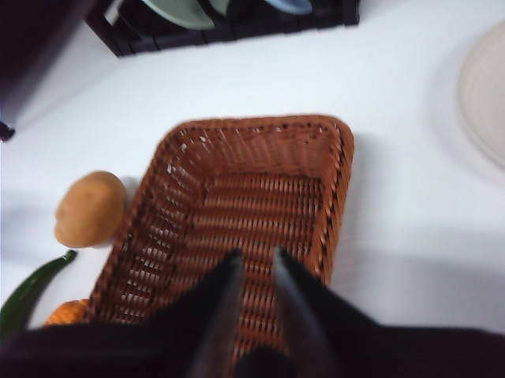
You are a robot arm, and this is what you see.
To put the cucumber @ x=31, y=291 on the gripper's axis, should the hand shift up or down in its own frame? down
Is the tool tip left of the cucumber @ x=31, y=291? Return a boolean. false
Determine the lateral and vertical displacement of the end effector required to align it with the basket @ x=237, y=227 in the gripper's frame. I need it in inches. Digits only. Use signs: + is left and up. [0.8, -3.5]
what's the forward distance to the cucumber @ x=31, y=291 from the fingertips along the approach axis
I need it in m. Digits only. 0.223
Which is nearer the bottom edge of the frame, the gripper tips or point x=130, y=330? point x=130, y=330
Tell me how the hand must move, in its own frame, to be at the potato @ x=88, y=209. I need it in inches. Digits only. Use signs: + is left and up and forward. [6.7, -3.0, 8.7]
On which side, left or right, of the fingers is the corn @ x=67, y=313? left
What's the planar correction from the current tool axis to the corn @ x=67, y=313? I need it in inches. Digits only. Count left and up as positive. [6.9, -6.0]
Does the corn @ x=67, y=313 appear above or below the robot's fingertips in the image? below
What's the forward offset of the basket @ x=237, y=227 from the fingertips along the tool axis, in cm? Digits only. 20.2
